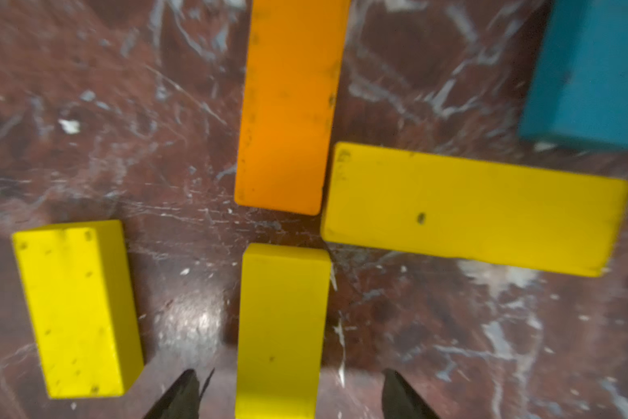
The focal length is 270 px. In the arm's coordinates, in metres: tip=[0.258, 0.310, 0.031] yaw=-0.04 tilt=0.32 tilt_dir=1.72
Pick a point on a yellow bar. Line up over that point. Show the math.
Yellow bar: at (285, 285)
Where the gripper would land: (290, 375)
Offset right in the picture: about -0.001 m
Offset up in the picture: about 0.032 m
Picture right, in the arm's axes = (cos(yaw), sin(yaw)) = (cos(-0.04), sin(-0.04)) = (0.999, -0.040)
Picture up, in the arm's axes = (-sin(yaw), cos(yaw)) = (0.040, 0.999)
Move = offset right * picture right + offset up * picture up = -0.001 * (0.999, -0.040) + 0.032 * (0.040, 0.999) = (0.000, 0.032) m
New position = tip + move = (0.258, 0.310) + (0.000, 0.032) = (0.258, 0.342) m
Length of the move = sqrt(0.000^2 + 0.032^2) = 0.032 m
Lined up before moving (within 0.02 m)? 0.032 >= 0.02, so no
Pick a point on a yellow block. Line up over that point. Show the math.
Yellow block: at (412, 202)
Where the gripper would land: (290, 375)
Offset right in the picture: about 0.039 m
Offset up in the picture: about 0.059 m
Picture right, in the arm's axes = (cos(yaw), sin(yaw)) = (cos(-0.04), sin(-0.04)) = (0.999, -0.040)
Picture up, in the arm's axes = (-sin(yaw), cos(yaw)) = (0.040, 0.999)
Move = offset right * picture right + offset up * picture up = 0.039 * (0.999, -0.040) + 0.059 * (0.040, 0.999) = (0.041, 0.057) m
New position = tip + move = (0.258, 0.310) + (0.041, 0.057) = (0.299, 0.367) m
Length of the move = sqrt(0.041^2 + 0.057^2) = 0.070 m
Lined up before moving (within 0.02 m)? 0.070 >= 0.02, so no
